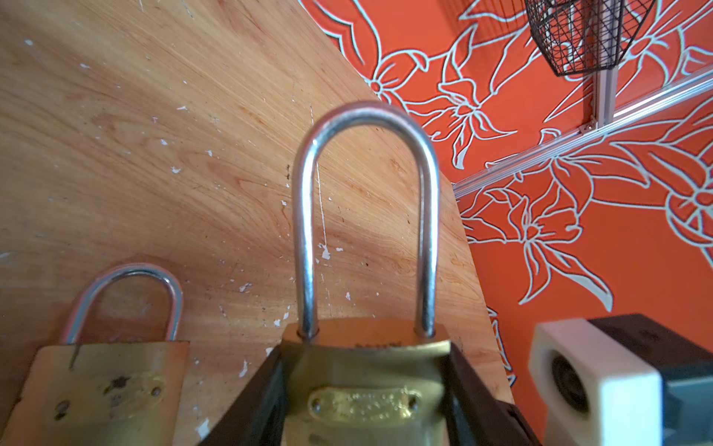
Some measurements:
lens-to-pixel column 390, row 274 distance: 12 inches
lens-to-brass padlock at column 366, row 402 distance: 3 inches
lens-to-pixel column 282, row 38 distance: 12 inches
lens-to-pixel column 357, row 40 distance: 18 inches
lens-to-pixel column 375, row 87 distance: 21 inches
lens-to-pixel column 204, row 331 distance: 5 inches
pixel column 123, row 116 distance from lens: 6 inches
